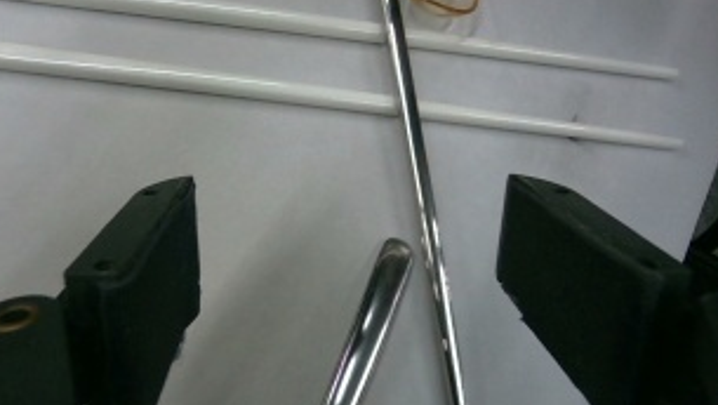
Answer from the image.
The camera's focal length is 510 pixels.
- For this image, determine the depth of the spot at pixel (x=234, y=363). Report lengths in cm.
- 12.9 centimeters.
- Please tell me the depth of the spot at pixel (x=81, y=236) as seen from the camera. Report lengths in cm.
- 13.0 centimeters.
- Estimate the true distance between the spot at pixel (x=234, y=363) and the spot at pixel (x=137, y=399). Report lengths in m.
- 0.062 meters.
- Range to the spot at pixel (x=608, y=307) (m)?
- 0.077 meters.
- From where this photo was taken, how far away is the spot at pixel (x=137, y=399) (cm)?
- 6.9 centimeters.
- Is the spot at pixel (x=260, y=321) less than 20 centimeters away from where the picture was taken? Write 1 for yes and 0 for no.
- 1
